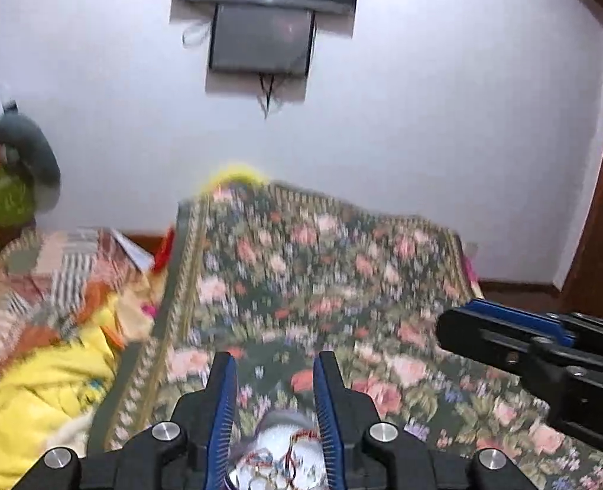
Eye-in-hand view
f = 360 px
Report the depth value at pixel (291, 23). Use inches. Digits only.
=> 49
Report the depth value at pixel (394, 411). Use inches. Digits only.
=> 13
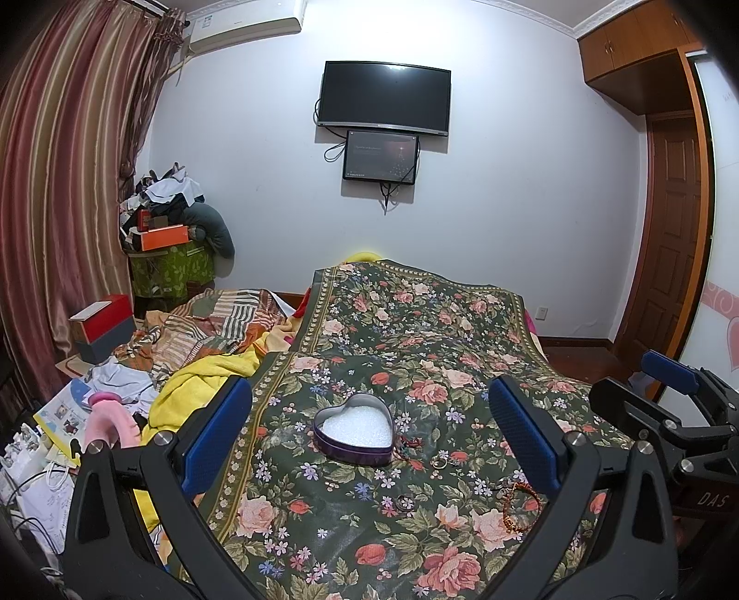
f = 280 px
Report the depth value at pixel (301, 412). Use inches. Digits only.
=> 14
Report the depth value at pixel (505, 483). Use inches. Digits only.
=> 11
